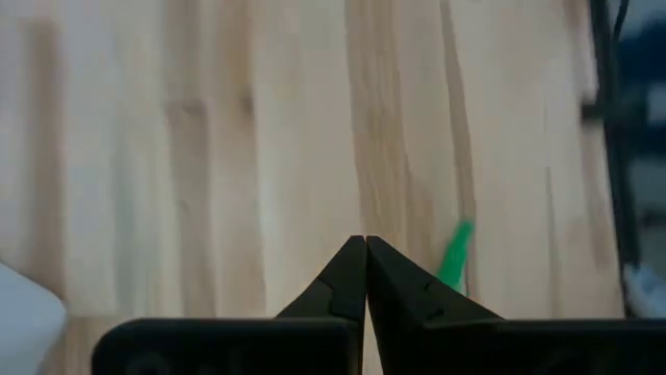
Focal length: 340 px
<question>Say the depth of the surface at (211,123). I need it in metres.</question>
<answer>0.307</answer>
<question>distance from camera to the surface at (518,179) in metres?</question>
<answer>0.311</answer>
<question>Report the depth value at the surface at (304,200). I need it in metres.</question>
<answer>0.304</answer>
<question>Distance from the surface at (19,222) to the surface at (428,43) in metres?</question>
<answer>0.404</answer>
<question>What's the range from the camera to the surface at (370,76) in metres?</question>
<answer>0.315</answer>
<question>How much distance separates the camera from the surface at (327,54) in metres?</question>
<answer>0.315</answer>
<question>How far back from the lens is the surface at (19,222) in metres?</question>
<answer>0.294</answer>
